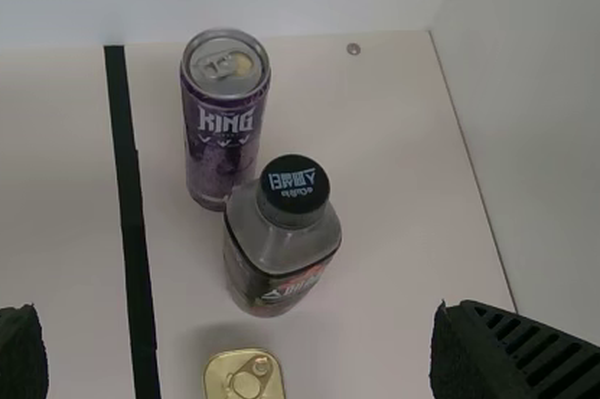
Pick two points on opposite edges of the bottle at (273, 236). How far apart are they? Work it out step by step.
True size ≈ 7.5 cm
Endpoints: (223, 244), (339, 227)
Apparent size = √((339 − 223)² + (244 − 227)²) = 117 px
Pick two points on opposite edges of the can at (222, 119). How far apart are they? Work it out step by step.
True size ≈ 5.0 cm
Endpoints: (185, 119), (261, 119)
Apparent size = 261 − 185 = 76 px
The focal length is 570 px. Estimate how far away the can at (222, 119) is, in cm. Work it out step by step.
Distance from the camera = focal length × true size ÷ apparent size = 570 × 5.0 ÷ 76 = 37.5 cm
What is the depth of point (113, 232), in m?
0.465
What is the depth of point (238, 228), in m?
0.347
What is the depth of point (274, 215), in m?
0.314
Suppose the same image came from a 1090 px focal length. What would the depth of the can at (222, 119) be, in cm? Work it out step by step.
Distance from the camera = focal length × true size ÷ apparent size = 1090 × 5.0 ÷ 76 = 71.7 cm
